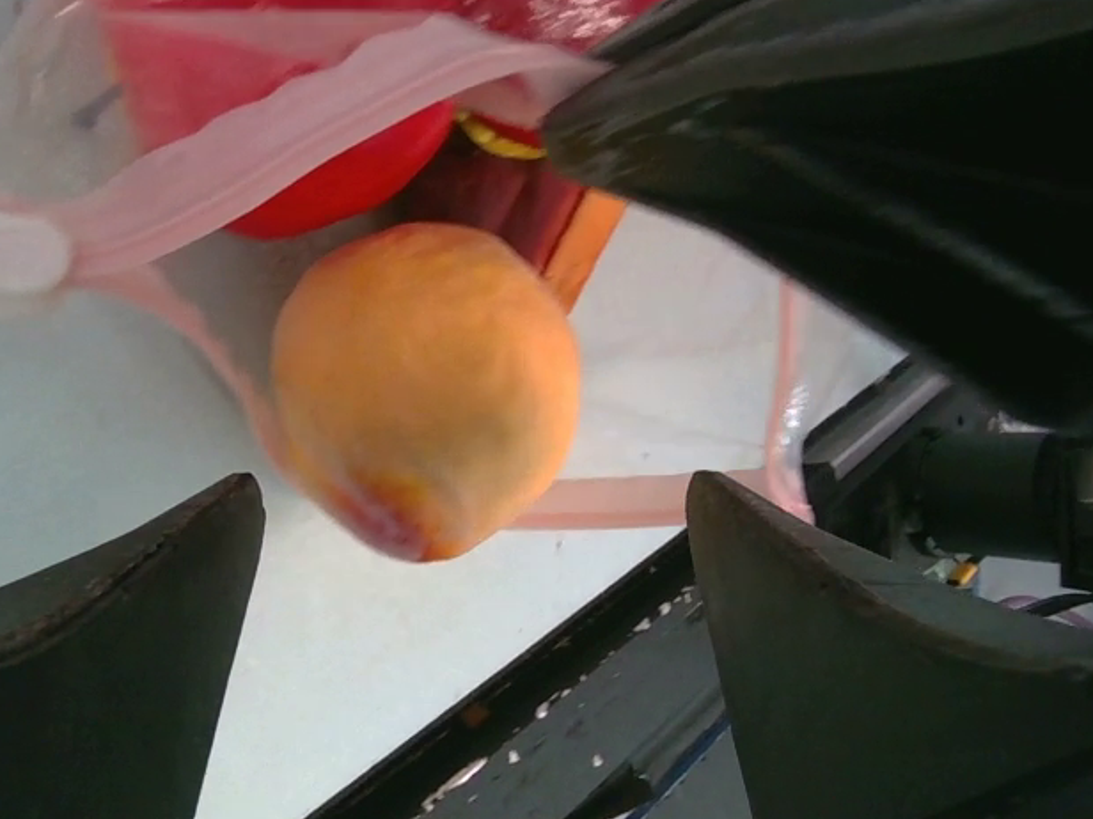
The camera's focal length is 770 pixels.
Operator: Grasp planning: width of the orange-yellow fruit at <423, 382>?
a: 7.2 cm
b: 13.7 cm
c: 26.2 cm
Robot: a
